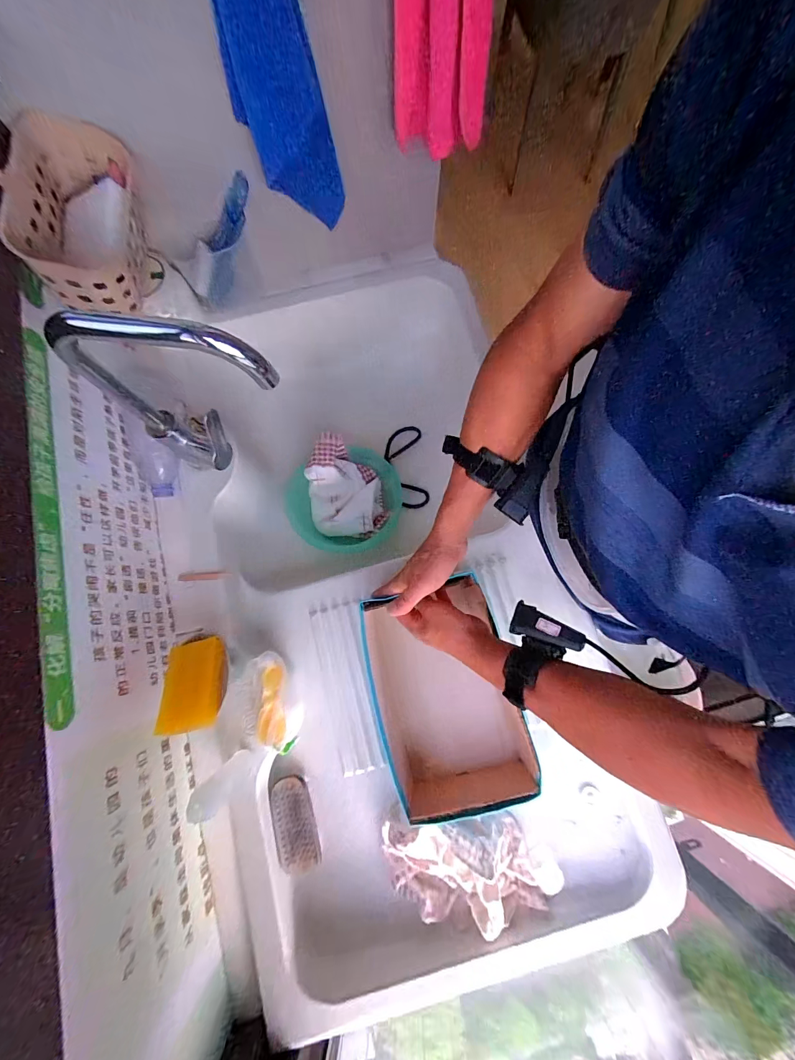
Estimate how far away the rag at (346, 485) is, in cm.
71.2
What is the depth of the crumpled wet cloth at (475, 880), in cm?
47.6
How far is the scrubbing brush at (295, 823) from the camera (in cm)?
52.9
